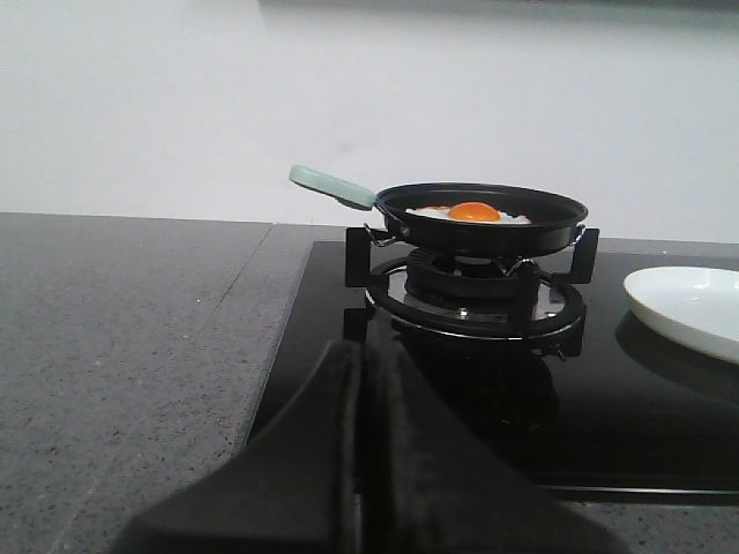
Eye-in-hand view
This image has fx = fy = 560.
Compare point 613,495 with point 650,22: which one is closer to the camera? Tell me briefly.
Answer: Depth-wise, of point 613,495 and point 650,22, the nearer is point 613,495.
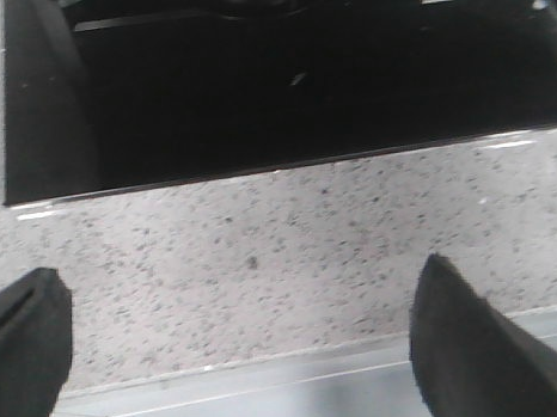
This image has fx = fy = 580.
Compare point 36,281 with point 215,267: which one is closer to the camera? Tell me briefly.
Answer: Depth-wise, of point 36,281 and point 215,267, the nearer is point 36,281.
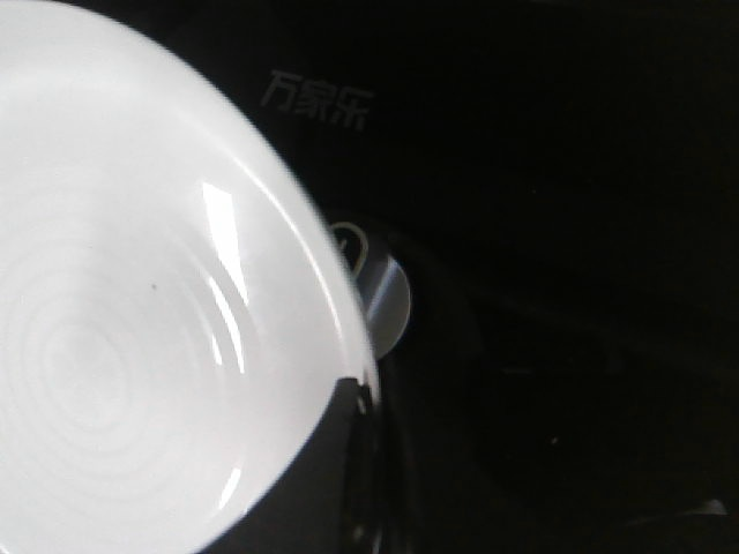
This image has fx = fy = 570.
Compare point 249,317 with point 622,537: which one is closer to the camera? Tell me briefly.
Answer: Depth-wise, of point 249,317 and point 622,537, the nearer is point 249,317.
